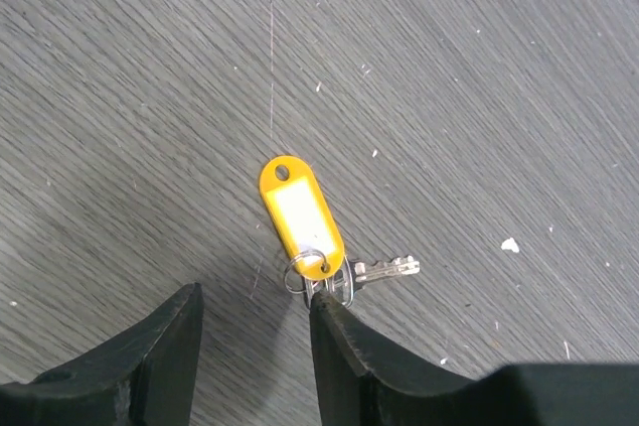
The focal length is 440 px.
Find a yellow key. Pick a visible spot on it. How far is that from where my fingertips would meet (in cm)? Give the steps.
Where the fingertips would meet: at (254, 300), depth ≈ 14.9 cm
Yellow key: at (291, 191), depth ≈ 16.0 cm
Ahead = object depth - fingertip depth = 16.0 - 14.9 = 1.1 cm
Right of the fingertips ≈ 1.3 cm
Down from the fingertips ≈ -3.8 cm
Total distance = sqrt(ahead^2 + right^2 + down^2) = sqrt(1.1^2 + 1.3^2 + (-3.8)^2) = 4.2 cm
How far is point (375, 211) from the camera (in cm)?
17.7
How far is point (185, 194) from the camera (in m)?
0.151
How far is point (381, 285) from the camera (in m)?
0.179
